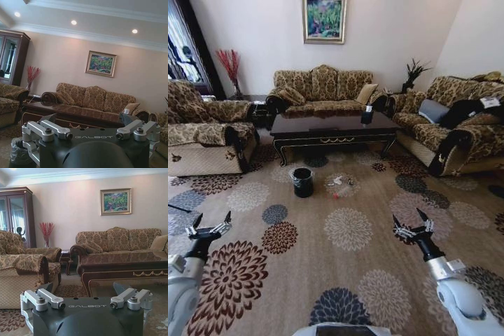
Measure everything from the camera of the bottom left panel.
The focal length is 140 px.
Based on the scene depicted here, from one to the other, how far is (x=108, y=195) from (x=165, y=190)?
1.396 meters

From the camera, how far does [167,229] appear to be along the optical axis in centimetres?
367.9

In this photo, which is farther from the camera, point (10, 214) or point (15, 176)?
point (15, 176)

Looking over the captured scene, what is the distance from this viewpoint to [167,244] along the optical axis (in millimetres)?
2896

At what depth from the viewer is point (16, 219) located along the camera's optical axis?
3.303 m

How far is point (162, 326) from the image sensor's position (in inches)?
49.30

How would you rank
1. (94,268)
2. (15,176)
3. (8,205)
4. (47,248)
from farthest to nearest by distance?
(15,176) → (8,205) → (47,248) → (94,268)

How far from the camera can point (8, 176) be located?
3.523m

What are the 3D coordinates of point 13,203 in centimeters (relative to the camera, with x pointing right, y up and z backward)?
(-169.7, 118.2, -323.7)

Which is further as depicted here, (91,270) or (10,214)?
(10,214)

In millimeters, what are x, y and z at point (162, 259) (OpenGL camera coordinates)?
(922, -93, -1662)

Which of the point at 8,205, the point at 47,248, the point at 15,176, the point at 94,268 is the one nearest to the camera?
the point at 94,268

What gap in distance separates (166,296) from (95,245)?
160.5 cm

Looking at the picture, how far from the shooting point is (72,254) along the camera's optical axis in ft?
9.356

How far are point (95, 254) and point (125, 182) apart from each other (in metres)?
2.085

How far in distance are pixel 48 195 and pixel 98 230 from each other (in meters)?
1.615

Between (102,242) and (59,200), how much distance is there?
157.2 cm

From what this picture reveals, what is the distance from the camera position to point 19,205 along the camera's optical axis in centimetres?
324.6

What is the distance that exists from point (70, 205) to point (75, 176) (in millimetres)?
757

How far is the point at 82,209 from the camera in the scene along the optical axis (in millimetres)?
3636

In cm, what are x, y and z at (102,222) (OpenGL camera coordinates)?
(47.8, 76.7, -367.3)

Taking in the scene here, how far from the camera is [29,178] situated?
3553mm

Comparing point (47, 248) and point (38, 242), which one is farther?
point (38, 242)
